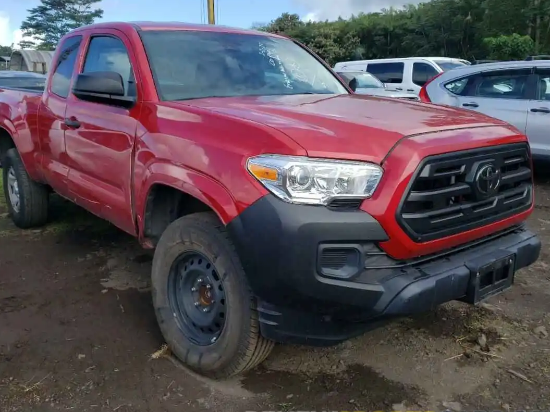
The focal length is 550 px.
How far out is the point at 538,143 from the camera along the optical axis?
24.2 feet

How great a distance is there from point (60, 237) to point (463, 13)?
28352 mm

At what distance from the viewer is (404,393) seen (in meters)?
2.82

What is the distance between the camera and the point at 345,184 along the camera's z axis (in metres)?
2.41

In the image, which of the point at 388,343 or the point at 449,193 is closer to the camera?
the point at 449,193

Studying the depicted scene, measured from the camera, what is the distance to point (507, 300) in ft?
12.8

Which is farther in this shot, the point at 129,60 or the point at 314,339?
the point at 129,60

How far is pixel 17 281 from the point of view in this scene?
429cm

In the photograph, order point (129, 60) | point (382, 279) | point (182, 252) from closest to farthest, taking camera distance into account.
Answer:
point (382, 279), point (182, 252), point (129, 60)

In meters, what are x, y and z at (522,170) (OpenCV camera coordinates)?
(1.39, -0.20, 3.13)

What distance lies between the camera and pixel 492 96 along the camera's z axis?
7.93 metres

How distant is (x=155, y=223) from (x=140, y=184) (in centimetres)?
26

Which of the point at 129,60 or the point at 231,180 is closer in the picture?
the point at 231,180

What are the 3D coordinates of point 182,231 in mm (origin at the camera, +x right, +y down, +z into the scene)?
(-486, 132, 2868)

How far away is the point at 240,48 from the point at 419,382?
2458 mm

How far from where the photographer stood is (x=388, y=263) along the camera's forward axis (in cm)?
248

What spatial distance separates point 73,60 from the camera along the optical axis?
14.2 feet

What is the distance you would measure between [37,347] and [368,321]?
2028 mm

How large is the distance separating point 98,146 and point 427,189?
222cm

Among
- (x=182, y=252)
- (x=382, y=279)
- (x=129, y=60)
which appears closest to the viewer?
(x=382, y=279)

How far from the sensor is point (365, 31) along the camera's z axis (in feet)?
110

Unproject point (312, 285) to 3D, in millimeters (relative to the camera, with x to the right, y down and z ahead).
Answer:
(161, 343, 2368)

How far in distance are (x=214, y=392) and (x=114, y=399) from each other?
503 millimetres
